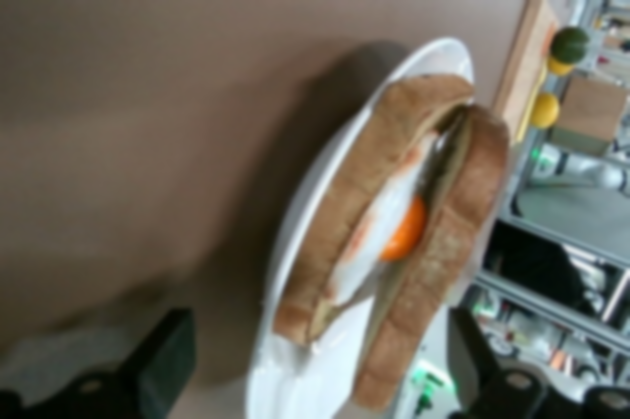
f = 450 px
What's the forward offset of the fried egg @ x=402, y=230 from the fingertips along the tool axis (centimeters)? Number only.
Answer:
2.1
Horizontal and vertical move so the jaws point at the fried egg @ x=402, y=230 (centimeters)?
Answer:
right 3.2 / up 2.8
